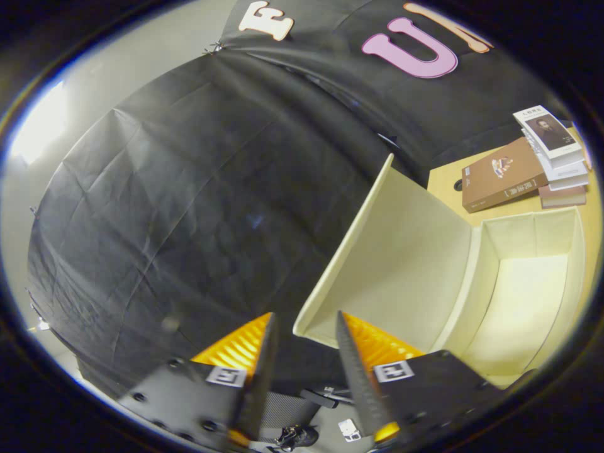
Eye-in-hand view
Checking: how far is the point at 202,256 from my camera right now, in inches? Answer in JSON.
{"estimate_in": 21.3}
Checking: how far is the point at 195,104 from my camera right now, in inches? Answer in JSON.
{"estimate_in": 23.3}
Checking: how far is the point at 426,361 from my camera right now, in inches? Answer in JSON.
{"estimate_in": 2.3}
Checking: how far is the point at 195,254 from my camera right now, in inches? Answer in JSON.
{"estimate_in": 21.1}
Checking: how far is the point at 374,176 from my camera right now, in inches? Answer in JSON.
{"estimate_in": 31.2}
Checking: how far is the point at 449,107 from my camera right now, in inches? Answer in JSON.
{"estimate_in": 20.4}
